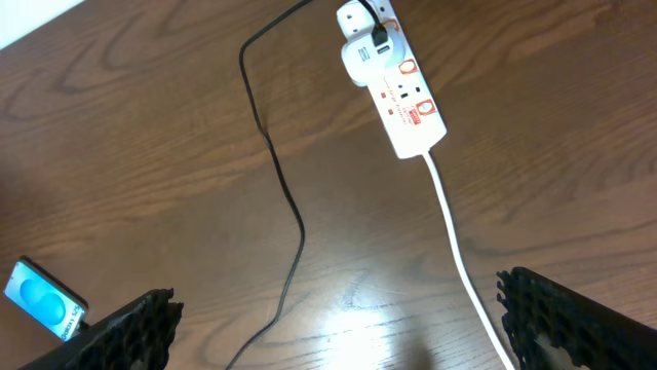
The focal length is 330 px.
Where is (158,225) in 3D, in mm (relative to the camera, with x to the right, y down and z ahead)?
(-247, 62, 492)

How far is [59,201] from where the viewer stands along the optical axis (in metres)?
0.53

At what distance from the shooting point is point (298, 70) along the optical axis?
0.45m

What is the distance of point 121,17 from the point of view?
497 millimetres

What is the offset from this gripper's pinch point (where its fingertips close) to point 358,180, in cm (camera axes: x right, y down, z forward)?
(4.4, -3.9, 34.0)

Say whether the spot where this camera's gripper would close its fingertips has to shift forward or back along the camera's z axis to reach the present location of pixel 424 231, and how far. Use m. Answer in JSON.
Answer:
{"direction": "forward", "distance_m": 0.325}

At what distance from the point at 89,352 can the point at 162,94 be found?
1.611ft

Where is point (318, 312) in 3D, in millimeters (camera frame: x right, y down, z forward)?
(-9, 174, 448)

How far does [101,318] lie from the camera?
0.52m

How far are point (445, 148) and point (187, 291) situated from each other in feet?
1.35

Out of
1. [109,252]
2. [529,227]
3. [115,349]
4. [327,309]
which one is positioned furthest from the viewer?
[109,252]

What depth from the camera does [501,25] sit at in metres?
0.40

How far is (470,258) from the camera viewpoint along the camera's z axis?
1.344 ft

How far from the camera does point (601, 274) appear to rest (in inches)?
15.07

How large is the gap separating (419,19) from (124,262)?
544 mm

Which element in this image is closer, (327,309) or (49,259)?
(327,309)

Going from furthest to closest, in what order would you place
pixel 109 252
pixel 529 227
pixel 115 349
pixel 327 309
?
pixel 109 252
pixel 327 309
pixel 529 227
pixel 115 349

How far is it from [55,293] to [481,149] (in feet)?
2.16

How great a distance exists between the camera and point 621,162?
1.237 ft

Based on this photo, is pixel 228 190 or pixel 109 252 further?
pixel 109 252

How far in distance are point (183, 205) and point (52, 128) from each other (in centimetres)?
25.9

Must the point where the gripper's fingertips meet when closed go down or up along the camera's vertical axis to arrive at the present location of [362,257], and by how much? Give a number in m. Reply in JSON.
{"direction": "down", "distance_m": 0.062}

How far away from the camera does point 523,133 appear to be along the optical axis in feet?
1.30

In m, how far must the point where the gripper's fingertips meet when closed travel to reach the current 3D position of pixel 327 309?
0.38

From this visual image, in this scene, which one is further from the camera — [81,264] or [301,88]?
[81,264]

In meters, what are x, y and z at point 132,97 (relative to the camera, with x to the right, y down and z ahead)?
(-0.289, -0.129, 0.496)

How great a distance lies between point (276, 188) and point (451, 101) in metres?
0.25
